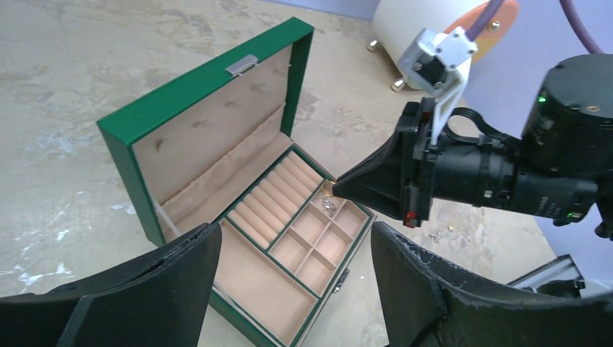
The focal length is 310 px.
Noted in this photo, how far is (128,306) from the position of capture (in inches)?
2.81

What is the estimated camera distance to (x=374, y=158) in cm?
28.7

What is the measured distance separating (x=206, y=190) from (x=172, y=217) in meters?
0.047

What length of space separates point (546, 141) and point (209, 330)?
1.213ft

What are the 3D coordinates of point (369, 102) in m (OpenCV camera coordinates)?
(0.124, -0.159, 0.666)

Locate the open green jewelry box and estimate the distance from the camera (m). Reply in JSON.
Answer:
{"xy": [210, 81], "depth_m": 0.237}

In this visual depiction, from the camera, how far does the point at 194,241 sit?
11.4 cm

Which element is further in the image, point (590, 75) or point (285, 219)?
point (285, 219)

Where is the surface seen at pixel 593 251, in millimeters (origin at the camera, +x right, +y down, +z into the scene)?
(610, 163, 663)

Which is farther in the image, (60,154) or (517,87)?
(517,87)

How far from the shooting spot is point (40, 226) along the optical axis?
333 mm

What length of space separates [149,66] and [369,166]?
1.300 feet

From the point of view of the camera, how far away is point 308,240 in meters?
0.411

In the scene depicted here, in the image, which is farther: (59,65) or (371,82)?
(371,82)

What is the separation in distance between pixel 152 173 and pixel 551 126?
28.1cm

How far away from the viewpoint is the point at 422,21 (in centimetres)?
59.1

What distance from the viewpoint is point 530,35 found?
0.716 meters

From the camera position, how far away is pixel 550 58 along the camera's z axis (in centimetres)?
68.8
